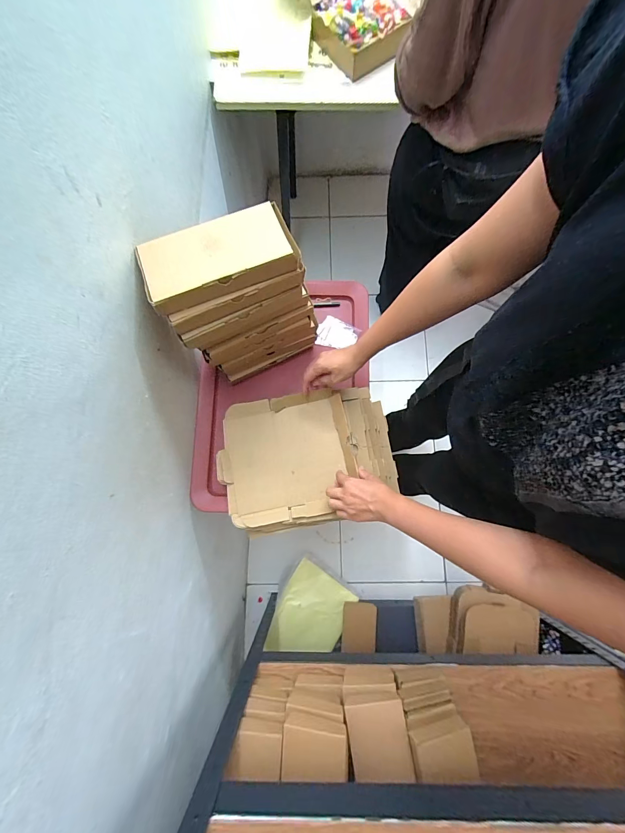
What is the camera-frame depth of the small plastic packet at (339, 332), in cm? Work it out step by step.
Edge pixels: (317, 327), (356, 341)
Real size across the view ~ 9.4 cm
Apparent size = sqrt((356 - 317)**2 + (341 - 327)**2) = 41 px
Focal length ~ 320 px
Depth = focal length * real size / apparent size = 320 * 9.4 / 41 = 73.4 cm
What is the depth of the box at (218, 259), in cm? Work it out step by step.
Edge pixels: (144, 287), (290, 234)
Real size across the view ~ 21.3 cm
Apparent size = sqrt((290 - 144)**2 + (287 - 234)**2) = 155 px
Depth = focal length * real size / apparent size = 320 * 21.3 / 155 = 44.0 cm
